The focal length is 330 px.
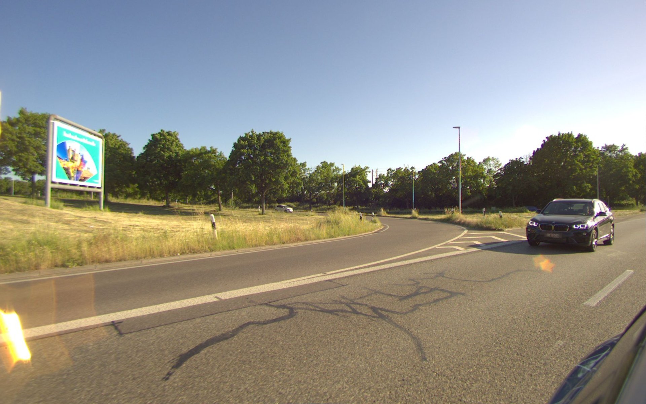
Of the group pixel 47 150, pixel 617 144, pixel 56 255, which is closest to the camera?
pixel 56 255

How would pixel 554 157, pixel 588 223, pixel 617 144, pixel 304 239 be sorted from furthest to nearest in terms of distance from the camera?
1. pixel 617 144
2. pixel 554 157
3. pixel 304 239
4. pixel 588 223

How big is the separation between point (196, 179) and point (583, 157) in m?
78.8

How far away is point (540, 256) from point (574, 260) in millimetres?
711

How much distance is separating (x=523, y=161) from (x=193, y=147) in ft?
227

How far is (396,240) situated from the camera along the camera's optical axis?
12909mm

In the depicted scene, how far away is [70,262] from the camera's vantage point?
295 inches

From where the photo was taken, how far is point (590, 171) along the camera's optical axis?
6846 centimetres

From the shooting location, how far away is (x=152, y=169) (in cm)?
6065

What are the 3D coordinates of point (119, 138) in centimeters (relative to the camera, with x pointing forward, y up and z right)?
(6392, 1105, -3802)

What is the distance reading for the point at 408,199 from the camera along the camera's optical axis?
259ft

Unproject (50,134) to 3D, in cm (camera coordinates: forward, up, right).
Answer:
(2806, 512, -2251)

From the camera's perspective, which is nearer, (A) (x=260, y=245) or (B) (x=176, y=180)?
(A) (x=260, y=245)

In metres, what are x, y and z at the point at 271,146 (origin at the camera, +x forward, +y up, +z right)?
(54.66, 8.10, -7.81)

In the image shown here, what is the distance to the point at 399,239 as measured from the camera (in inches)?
531

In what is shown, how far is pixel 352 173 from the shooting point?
256 ft

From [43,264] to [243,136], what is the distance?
164ft

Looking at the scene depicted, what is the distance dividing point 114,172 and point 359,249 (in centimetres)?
6194

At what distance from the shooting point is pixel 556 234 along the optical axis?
1075 centimetres

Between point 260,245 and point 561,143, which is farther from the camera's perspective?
point 561,143

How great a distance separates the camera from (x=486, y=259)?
838 centimetres

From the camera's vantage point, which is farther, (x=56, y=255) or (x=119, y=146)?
(x=119, y=146)

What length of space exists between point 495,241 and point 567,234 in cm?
211
